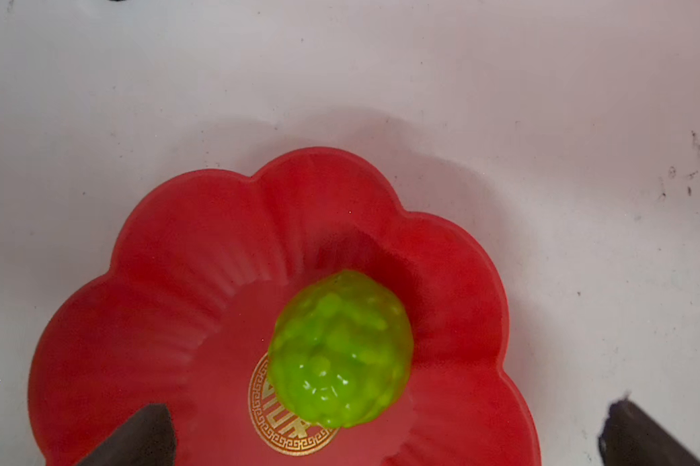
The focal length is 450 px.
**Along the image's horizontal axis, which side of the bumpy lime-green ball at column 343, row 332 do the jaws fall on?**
right

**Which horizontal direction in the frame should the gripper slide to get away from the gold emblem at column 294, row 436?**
right

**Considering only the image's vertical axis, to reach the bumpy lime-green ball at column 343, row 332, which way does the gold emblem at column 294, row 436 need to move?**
up

